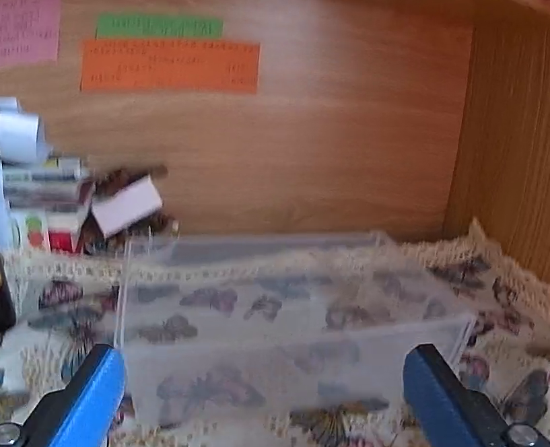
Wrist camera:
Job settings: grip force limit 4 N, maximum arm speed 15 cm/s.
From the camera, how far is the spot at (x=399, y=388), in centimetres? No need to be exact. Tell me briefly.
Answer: It's 29 centimetres away.
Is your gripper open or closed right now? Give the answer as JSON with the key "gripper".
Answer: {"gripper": "open"}
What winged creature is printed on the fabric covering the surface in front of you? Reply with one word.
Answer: Butterfly
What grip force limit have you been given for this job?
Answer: 4 N
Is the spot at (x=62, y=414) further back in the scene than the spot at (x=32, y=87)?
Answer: Nope.
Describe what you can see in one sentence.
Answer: A clear, open plastic bin sits on a patterned cloth in front of a wooden panel with colored paper notes on it, with a pile of papers and other items to the left and two blue gripper fingers at the bottom.
